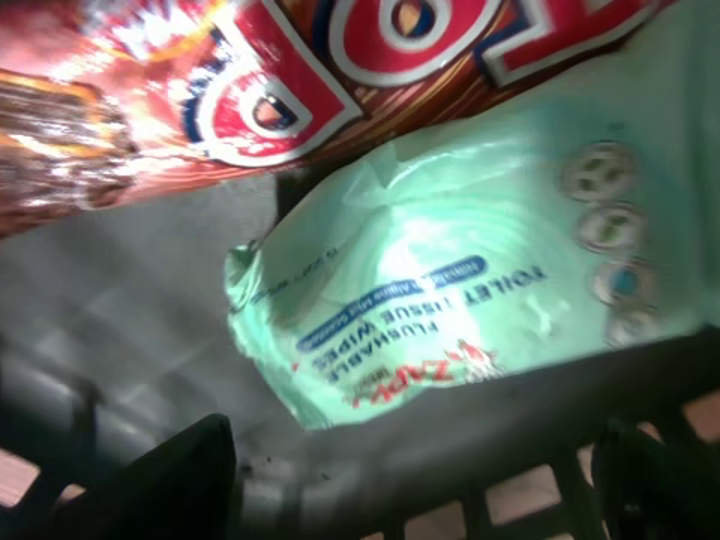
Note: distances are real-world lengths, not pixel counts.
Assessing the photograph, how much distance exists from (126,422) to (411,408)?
0.103 m

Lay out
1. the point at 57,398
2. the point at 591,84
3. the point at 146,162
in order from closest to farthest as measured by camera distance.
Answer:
the point at 591,84
the point at 146,162
the point at 57,398

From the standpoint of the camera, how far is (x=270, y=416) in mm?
180

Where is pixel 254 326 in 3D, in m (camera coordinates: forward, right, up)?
(0.116, -0.024, -0.013)

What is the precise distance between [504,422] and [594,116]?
0.112 meters

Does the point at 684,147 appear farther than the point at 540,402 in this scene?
No

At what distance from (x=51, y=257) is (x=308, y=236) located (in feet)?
0.272

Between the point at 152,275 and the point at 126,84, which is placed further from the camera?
the point at 152,275

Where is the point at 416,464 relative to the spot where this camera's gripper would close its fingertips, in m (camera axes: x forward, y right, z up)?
(0.093, 0.013, -0.042)

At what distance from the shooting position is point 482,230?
10.4cm

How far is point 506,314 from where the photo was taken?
0.362ft

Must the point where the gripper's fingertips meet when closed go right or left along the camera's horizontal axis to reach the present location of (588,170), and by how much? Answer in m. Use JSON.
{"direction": "right", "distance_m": 0.037}

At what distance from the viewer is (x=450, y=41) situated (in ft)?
0.297

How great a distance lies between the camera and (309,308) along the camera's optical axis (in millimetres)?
112

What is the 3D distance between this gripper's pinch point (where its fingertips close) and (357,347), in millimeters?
28

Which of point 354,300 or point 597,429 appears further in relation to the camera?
point 597,429

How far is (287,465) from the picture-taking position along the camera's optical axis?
19.5 centimetres

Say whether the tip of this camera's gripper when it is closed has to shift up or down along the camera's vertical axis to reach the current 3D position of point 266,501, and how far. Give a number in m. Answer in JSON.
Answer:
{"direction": "down", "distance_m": 0.063}

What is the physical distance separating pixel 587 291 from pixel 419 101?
56 mm

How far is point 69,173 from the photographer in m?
0.113

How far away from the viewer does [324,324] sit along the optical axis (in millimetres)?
113

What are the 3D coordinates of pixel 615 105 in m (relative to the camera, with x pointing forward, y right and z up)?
(0.090, 0.050, 0.032)

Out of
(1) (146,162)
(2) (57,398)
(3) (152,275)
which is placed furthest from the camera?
(2) (57,398)

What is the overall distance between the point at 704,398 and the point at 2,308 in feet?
0.710

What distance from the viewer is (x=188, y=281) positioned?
5.81 inches

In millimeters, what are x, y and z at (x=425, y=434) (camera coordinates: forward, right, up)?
(179, 24, -61)

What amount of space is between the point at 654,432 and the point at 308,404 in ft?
0.354
